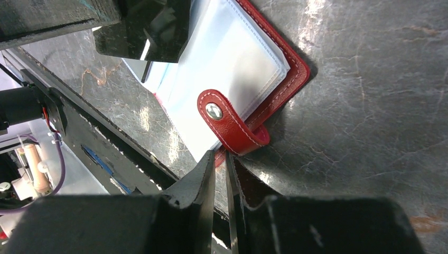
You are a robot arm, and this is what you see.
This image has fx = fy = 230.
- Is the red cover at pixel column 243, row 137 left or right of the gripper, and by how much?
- Right 0.011 m.
